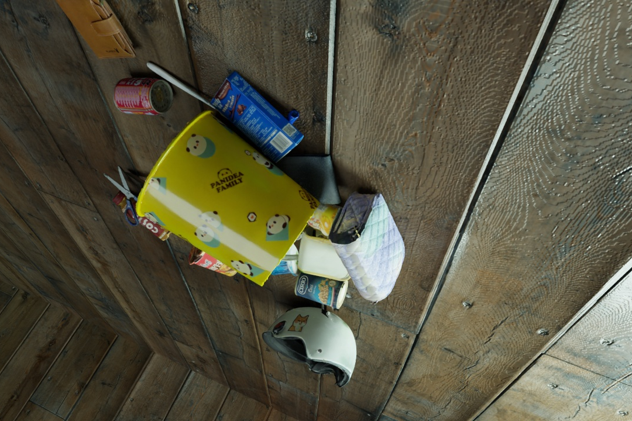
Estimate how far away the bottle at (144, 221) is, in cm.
143.9
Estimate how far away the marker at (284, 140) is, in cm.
94.2
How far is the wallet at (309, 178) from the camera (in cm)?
98.8
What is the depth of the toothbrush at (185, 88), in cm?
95.4
